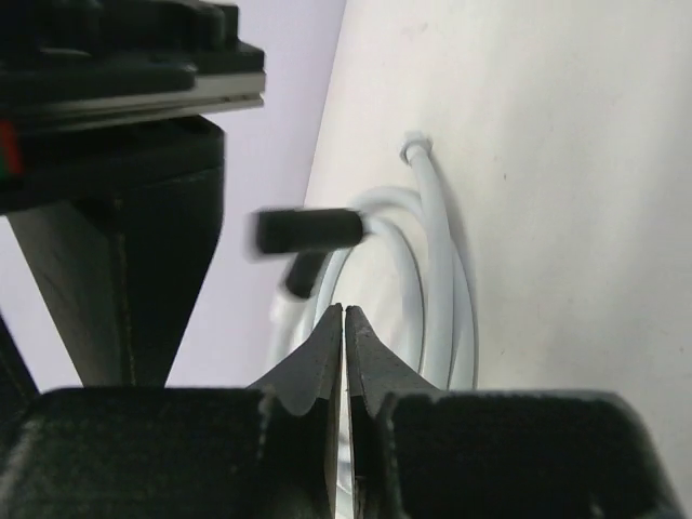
Prompt: Pixel (x=244, y=121) and pixel (x=653, y=315): which is further from the camera?
[A] pixel (x=244, y=121)
[B] pixel (x=653, y=315)
Response: A

Prompt: Which is the more distant of pixel (x=457, y=221) and pixel (x=655, y=343)?
[A] pixel (x=655, y=343)
[B] pixel (x=457, y=221)
Response: B

Prompt: Range to pixel (x=626, y=108)?
[A] 18.0 cm
[B] 11.1 cm
Response: A

Prompt: In this picture, how far from the camera is pixel (x=220, y=211)?
[A] 12.8 cm
[B] 7.6 cm
[C] 21.8 cm
[D] 37.0 cm
Response: B

